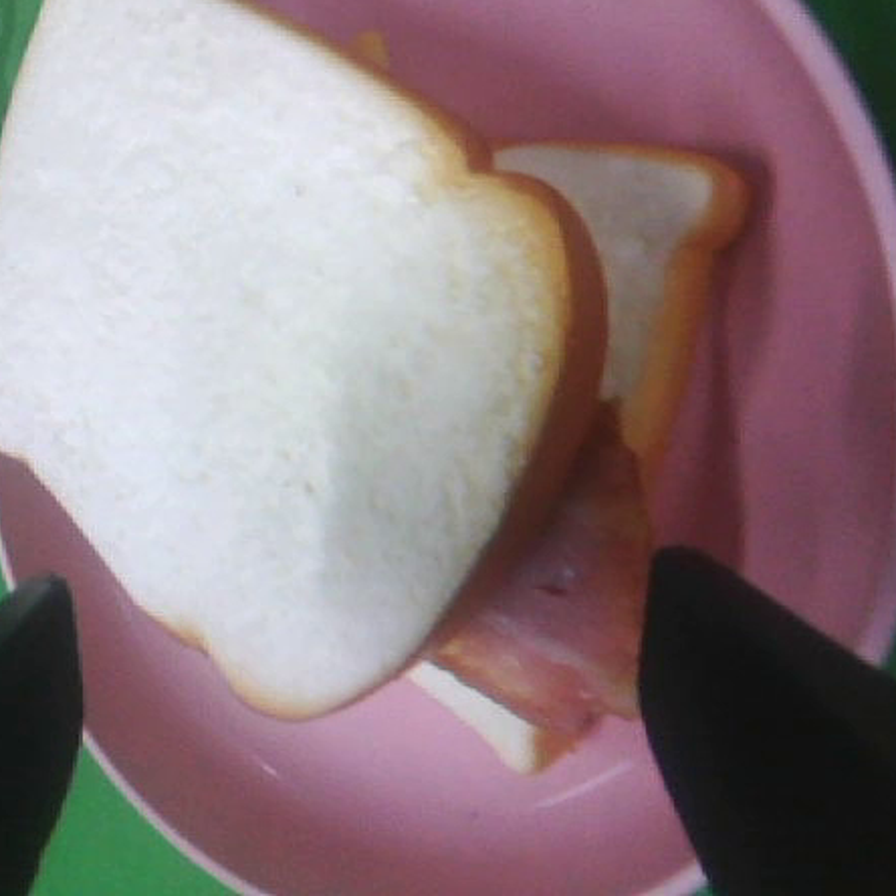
1. How far should the hand move laterally to line up with the round pink plate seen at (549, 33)?
[A] 3.9 centimeters to the left
[B] 3.9 centimeters to the right
B
2. Left/right offset of the bread slice seen at (289, 346) with respect to the end effector? (Unit: centimeters)
0.8 centimeters to the left
3. fingertips to the bread slice seen at (289, 346), forward component along the tool axis only?
[A] 5.4 centimeters
[B] 13.7 centimeters
[C] 8.6 centimeters
A
4. How far does the arm still need to advance before the fingertips are even with the round pink plate?
[A] 2.9 centimeters
[B] 15.7 centimeters
[C] 9.0 centimeters
[D] 5.1 centimeters
C
5. On the wrist camera, does the arm need to shift up or down to be pointed dead at the round pink plate?
[A] up
[B] down
A
